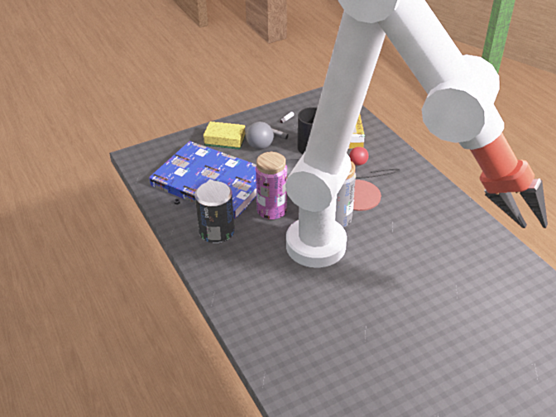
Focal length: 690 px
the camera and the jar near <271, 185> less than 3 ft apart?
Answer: No.
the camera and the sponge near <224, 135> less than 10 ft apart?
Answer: Yes.
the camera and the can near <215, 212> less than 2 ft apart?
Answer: No.
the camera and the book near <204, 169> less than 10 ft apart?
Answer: Yes.
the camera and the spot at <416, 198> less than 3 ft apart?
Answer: No.
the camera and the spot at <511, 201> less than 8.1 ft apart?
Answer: Yes.
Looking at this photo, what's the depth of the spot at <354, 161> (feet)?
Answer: 5.2
